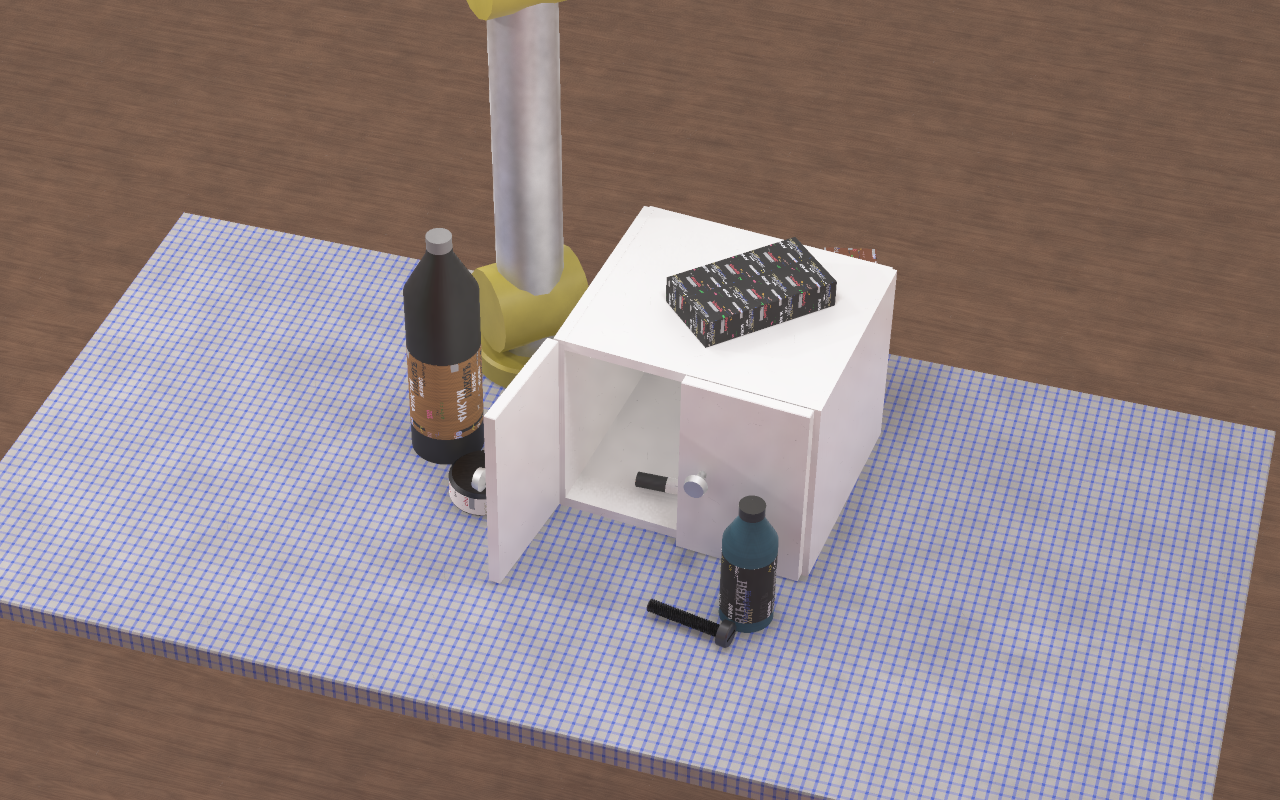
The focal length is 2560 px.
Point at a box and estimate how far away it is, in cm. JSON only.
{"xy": [750, 291], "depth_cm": 287.3}
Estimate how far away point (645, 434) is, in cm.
310.2
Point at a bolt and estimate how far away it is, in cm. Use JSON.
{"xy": [696, 622], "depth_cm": 285.3}
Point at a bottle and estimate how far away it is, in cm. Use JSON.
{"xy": [749, 568], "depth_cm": 280.4}
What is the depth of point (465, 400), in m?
3.019
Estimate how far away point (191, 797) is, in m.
3.807
